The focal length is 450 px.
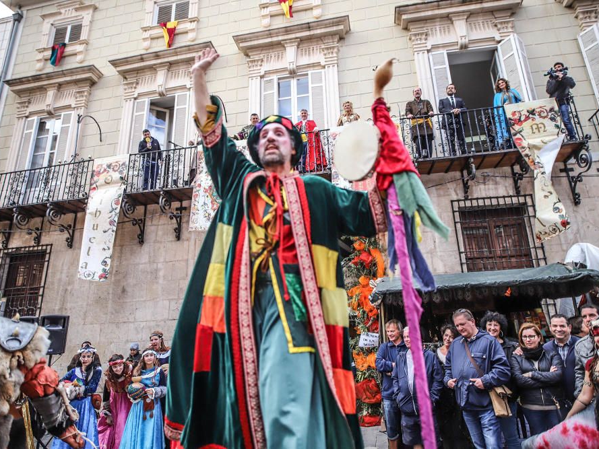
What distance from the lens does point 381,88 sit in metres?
2.16

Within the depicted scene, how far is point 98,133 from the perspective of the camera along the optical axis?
12.2 m

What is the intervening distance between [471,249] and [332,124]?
4.31 meters

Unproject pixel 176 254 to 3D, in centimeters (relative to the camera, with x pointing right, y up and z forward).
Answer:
(-285, -71, 1050)

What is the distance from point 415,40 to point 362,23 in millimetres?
1530

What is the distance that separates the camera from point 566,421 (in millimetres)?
3430

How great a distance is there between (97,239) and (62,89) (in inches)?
224

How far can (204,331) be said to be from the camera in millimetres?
2134

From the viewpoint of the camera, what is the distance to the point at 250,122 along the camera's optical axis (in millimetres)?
10940

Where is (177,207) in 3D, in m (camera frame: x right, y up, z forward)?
(-2.89, 0.40, 10.71)

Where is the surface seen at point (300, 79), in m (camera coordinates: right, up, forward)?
(0.02, 3.78, 11.70)

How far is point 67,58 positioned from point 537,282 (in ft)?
44.9

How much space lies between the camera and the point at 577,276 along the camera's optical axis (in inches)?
250

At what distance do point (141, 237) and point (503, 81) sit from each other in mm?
8769

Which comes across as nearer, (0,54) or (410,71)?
(410,71)

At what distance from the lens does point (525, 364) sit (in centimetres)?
486

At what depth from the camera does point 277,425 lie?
172 cm

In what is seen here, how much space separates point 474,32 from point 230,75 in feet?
20.3

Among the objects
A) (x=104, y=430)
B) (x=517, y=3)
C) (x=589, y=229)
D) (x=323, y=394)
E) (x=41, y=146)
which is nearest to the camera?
(x=323, y=394)

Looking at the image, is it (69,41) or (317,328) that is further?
(69,41)

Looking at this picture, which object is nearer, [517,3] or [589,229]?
[589,229]

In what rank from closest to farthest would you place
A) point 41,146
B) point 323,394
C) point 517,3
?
point 323,394 < point 517,3 < point 41,146

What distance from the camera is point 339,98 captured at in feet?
36.0
